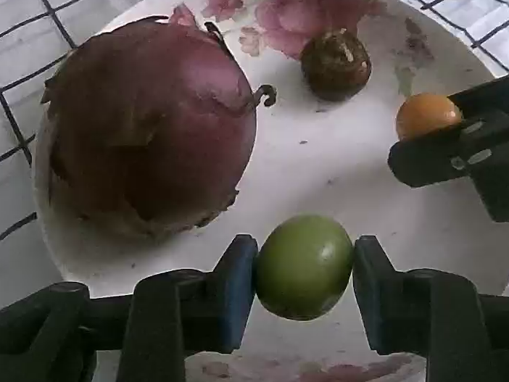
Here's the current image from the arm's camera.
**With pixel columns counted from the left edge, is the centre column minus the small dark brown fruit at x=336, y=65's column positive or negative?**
negative

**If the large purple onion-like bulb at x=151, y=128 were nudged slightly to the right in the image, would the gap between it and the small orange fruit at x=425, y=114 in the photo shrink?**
yes

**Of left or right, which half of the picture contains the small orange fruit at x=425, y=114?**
right

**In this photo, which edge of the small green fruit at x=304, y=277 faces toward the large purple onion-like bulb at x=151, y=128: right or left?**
left

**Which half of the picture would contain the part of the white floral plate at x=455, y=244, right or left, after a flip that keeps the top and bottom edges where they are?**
left

